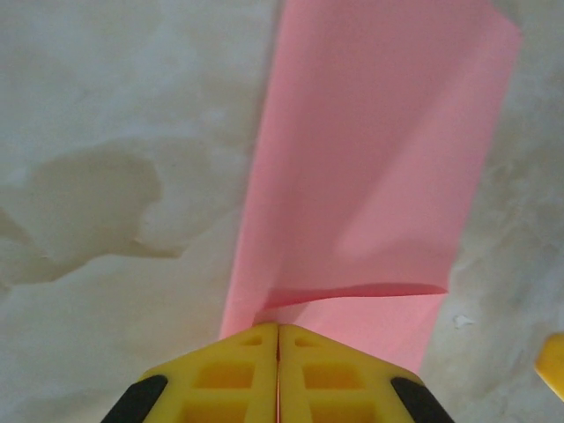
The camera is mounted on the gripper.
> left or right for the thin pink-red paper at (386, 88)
right
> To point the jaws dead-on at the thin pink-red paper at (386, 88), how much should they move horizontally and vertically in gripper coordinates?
3.2 centimetres to the right and 6.0 centimetres up
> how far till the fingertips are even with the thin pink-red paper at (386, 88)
approximately 4.1 centimetres
